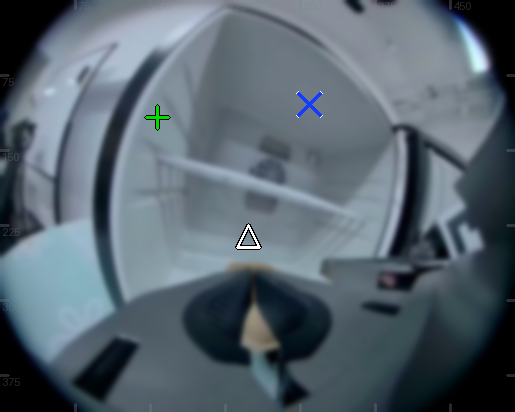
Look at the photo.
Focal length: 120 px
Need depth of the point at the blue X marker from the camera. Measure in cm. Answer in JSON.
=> {"estimate_cm": 18.5}
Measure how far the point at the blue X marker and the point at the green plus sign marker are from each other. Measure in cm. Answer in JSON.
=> {"estimate_cm": 24.9}
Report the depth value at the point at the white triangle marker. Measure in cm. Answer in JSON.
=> {"estimate_cm": 31.9}
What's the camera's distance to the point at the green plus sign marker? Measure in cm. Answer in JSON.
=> {"estimate_cm": 7.1}
